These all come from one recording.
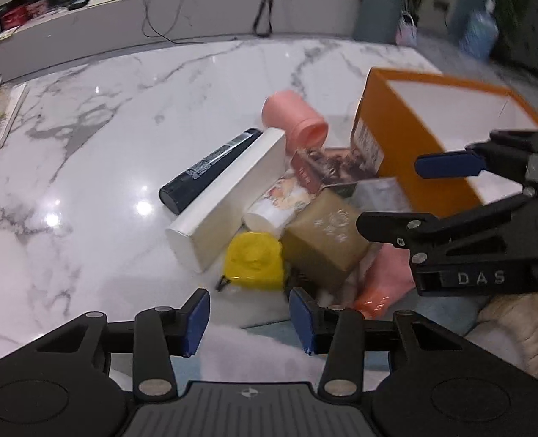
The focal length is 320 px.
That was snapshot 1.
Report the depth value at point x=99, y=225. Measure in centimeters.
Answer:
30.2 centimetres
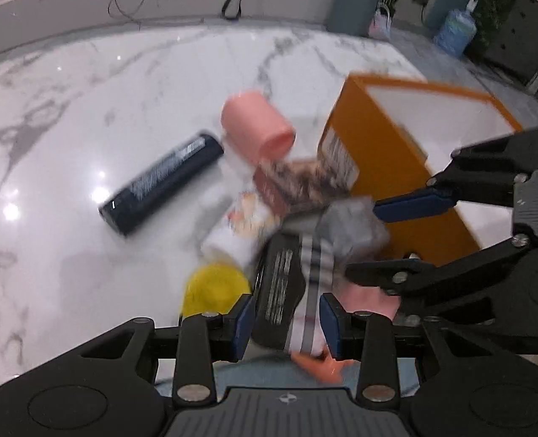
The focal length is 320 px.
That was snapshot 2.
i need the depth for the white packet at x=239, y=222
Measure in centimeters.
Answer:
26.9 centimetres
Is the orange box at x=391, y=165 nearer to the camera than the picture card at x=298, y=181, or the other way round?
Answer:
the orange box
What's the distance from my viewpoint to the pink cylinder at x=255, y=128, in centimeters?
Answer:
30.9 centimetres
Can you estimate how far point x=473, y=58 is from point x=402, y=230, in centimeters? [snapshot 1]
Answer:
279.4 centimetres
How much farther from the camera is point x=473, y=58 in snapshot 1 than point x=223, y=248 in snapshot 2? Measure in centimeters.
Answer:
172.7 centimetres
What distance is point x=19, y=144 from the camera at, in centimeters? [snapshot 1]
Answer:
37.7 centimetres
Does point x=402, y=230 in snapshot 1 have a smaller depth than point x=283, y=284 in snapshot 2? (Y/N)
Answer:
Y
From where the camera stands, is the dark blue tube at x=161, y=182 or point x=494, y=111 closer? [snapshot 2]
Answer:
the dark blue tube at x=161, y=182
